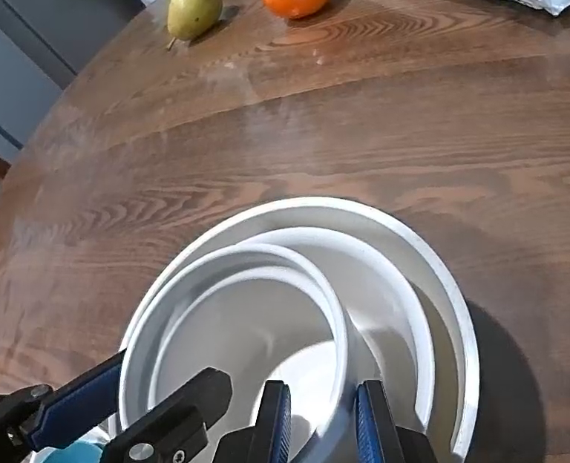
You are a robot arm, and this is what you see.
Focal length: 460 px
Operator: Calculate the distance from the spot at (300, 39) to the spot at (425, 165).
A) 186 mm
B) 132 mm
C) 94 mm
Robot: A
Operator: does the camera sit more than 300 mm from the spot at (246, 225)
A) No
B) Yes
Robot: A
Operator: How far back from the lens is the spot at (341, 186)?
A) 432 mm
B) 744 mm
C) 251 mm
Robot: C
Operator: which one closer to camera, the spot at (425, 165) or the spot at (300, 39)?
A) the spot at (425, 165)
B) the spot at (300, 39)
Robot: A
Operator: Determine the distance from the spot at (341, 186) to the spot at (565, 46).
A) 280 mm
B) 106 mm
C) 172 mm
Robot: C
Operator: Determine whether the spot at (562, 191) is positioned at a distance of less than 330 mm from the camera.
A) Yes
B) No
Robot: A
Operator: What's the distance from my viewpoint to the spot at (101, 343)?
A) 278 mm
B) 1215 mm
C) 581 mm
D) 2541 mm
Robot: A
